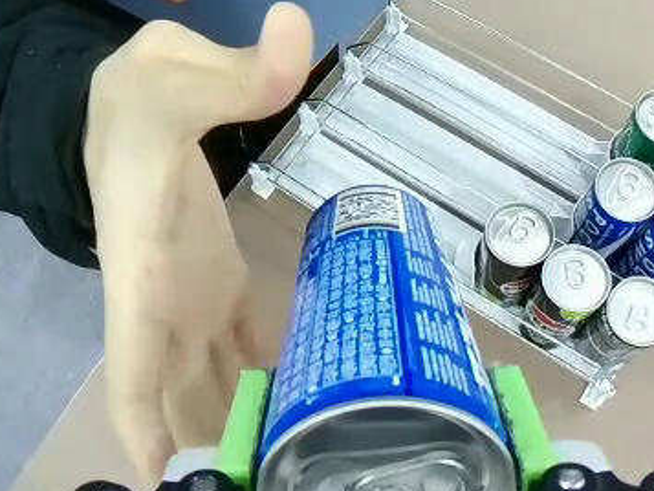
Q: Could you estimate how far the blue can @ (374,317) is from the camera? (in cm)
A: 13.3 cm
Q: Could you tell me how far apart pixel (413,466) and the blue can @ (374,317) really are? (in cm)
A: 3.2 cm
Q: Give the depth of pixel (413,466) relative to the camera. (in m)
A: 0.112 m
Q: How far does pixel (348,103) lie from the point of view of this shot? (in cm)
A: 65.2 cm
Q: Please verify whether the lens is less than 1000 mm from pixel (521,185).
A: yes
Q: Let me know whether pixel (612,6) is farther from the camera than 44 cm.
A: yes
